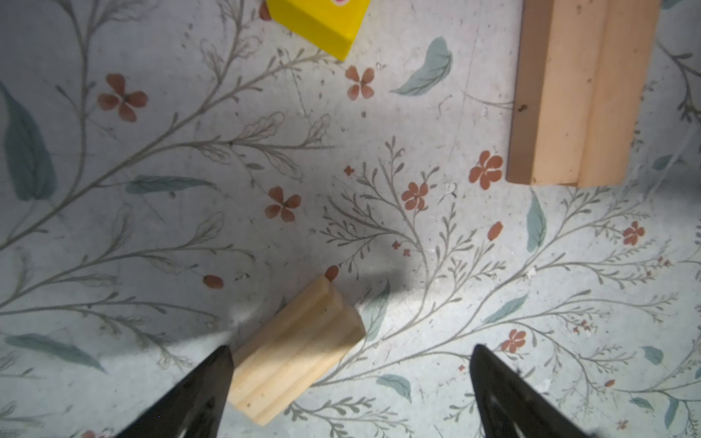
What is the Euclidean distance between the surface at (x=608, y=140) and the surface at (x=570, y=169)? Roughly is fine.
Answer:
Approx. 2 cm.
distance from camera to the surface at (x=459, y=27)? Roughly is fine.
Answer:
Approx. 10 cm.
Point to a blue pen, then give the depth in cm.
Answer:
Not found.
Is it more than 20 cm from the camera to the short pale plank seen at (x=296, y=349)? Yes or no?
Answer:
No.
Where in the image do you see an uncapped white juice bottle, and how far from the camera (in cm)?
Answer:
No uncapped white juice bottle in this image.
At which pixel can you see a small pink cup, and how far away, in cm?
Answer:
Not in this picture.
